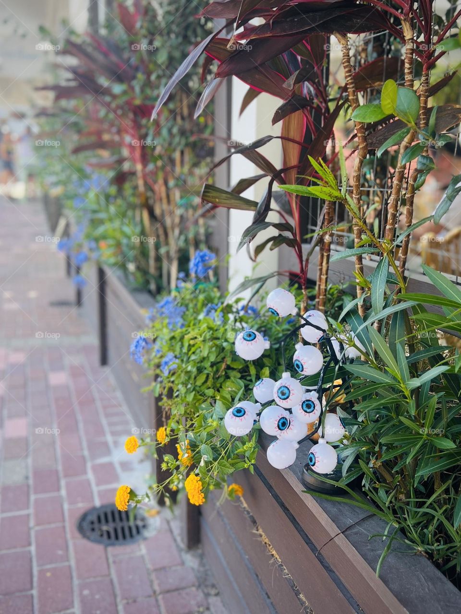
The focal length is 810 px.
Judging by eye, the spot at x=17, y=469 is 2.4 m from the camera.
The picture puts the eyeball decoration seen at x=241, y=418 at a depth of 1.4 m.
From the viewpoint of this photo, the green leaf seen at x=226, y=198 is 1.6 m away.
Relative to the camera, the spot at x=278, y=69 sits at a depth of 1.6 m.
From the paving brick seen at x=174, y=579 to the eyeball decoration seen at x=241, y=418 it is 0.8 m.
